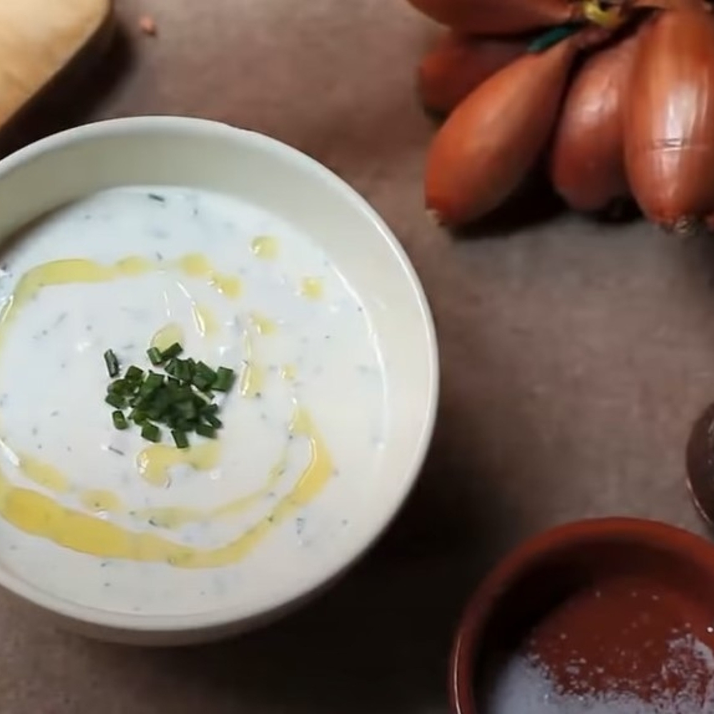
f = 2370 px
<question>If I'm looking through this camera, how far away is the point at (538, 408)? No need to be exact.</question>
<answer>78 centimetres, roughly.</answer>
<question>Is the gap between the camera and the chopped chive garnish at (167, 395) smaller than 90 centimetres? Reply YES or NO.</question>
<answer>YES</answer>
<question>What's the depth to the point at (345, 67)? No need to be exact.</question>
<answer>82 centimetres from the camera.</answer>
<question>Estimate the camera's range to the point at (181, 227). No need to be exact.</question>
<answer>72 centimetres or so.</answer>
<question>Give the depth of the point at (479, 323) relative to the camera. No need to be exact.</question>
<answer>Depth: 79 centimetres.</answer>
